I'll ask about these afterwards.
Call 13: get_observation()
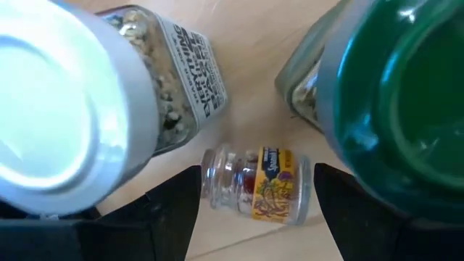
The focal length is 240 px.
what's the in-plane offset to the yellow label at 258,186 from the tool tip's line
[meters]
right 0.001 m and down 0.005 m

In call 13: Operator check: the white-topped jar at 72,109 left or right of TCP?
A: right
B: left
B

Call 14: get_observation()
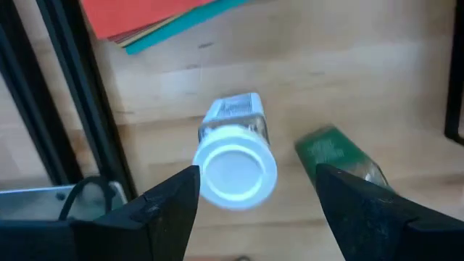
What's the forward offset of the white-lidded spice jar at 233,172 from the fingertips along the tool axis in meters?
0.007 m

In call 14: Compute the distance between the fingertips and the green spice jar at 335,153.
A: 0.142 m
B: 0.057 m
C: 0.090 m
C

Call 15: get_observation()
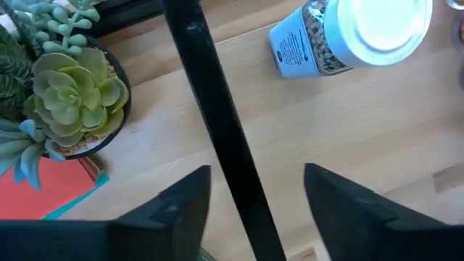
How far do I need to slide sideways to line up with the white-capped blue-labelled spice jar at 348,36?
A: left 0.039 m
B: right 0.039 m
B

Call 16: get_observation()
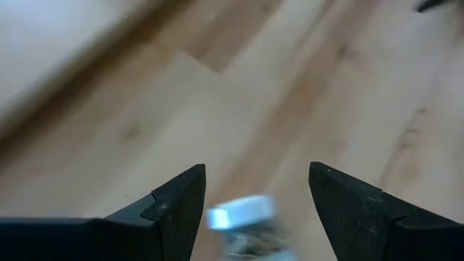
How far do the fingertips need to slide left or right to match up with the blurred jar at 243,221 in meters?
left 0.003 m

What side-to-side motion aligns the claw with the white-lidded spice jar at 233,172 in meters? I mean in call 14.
left 0.010 m

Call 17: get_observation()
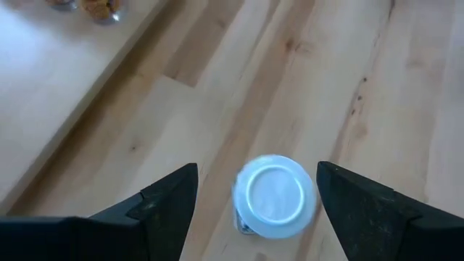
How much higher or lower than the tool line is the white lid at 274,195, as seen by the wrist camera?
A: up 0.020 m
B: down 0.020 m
B

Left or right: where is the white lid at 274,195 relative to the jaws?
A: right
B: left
A

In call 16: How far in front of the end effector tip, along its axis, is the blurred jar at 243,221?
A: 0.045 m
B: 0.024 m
A

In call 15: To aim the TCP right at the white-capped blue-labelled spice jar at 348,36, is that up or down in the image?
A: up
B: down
A

